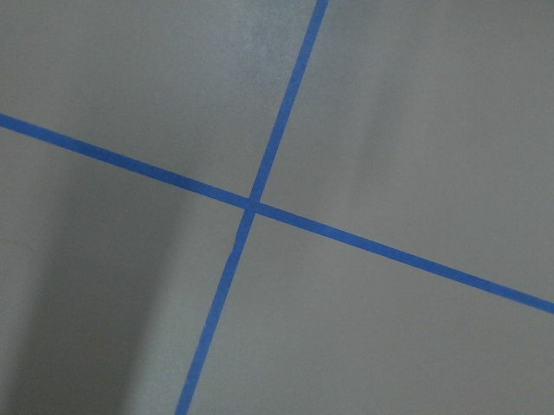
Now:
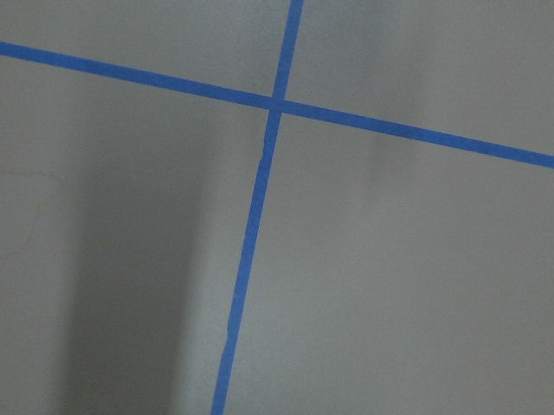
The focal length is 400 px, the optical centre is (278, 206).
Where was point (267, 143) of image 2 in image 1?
[238, 239]
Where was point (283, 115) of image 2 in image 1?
[257, 215]
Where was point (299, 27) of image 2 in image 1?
[281, 140]
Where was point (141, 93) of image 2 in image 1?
[127, 179]
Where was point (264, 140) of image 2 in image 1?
[236, 236]
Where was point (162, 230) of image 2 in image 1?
[126, 310]
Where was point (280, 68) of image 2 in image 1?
[259, 174]
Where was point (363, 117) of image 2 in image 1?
[328, 226]
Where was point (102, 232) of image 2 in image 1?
[66, 306]
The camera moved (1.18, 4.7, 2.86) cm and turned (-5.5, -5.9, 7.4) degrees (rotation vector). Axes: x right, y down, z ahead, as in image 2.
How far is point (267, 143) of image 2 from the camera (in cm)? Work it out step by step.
Match in image 1: (238, 239)
Lens distortion: small
Corrected for the turn = (238, 239) rotated by (5.5, 5.9, -7.4) degrees = (281, 203)
Disparity in y = 203 - 143 = 60 px
Pixels from centre = 203 - 206 = -3 px
Depth = (focal length × move down - pixels from centre × move ahead) / disparity = (400 × 4.7 - (-3) × 2.86) / 60 = (1880 - (-8.58)) / 60 = 1888.58 / 60 = 31.5 cm
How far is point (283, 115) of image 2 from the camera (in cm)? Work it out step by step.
Match in image 1: (257, 215)
Lens distortion: small
Corrected for the turn = (257, 215) rotated by (5.5, 5.9, -7.4) degrees = (297, 177)
Disparity in y = 177 - 115 = 62 px
Pixels from centre = 177 - 206 = -29 px
Depth = (focal length × move down - pixels from centre × move ahead) / disparity = (400 × 4.7 - (-29) × 2.86) / 62 = (1880 - (-82.94)) / 62 = 1962.94 / 62 = 31.7 cm
